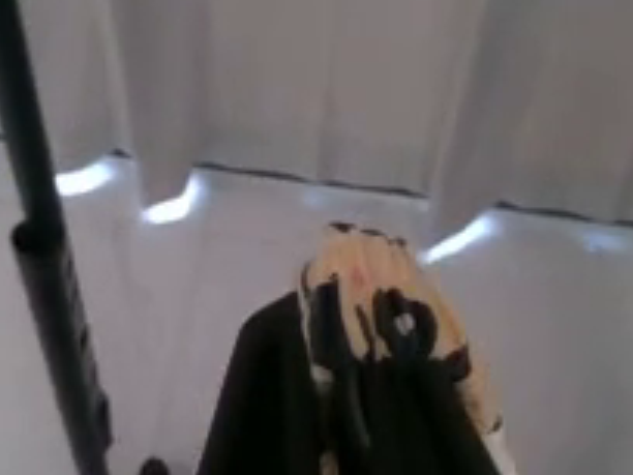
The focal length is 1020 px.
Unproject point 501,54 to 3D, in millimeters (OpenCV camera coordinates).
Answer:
(223, -219, 1288)

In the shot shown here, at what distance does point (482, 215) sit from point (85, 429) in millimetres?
913

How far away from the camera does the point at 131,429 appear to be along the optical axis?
4.182 ft

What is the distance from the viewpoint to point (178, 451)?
4.134 feet

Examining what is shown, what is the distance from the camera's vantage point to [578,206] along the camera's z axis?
152.8 centimetres

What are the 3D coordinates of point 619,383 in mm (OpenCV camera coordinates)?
(407, 200, 1383)

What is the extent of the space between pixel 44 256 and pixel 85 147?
94.2cm

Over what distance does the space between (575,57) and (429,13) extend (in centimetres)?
19.6

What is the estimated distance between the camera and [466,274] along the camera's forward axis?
146.7 cm

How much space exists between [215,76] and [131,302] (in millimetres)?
331

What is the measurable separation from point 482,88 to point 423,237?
0.830 ft

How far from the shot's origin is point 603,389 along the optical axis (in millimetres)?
1374

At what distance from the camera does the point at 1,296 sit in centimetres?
136.6

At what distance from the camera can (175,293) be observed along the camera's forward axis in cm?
140.7

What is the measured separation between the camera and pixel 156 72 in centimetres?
133.8

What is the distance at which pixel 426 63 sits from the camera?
1335 mm

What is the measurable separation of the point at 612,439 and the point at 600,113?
42.9 centimetres

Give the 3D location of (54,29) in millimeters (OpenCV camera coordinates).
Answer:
(-334, -261, 1292)
